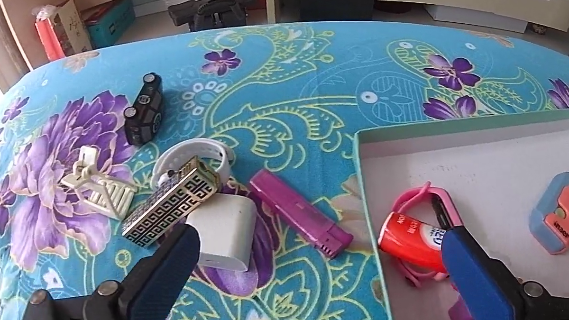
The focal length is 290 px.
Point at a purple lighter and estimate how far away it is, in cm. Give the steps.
Pixel: (299, 214)
Edges: (289, 225), (308, 201)
Apparent span = sqrt((308 - 289)**2 + (225 - 201)**2) = 31 px
Real span ~ 2.0 cm
Depth = focal length * real span / apparent span = 290 * 2.0 / 31 = 18.7 cm
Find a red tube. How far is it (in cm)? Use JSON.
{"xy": [408, 241], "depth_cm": 13.8}
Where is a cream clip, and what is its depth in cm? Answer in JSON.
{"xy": [100, 186], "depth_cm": 15.9}
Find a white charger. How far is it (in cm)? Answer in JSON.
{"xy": [225, 236], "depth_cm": 15.6}
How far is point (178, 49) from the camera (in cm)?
31.6
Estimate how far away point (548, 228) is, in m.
0.151
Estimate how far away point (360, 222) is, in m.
0.186
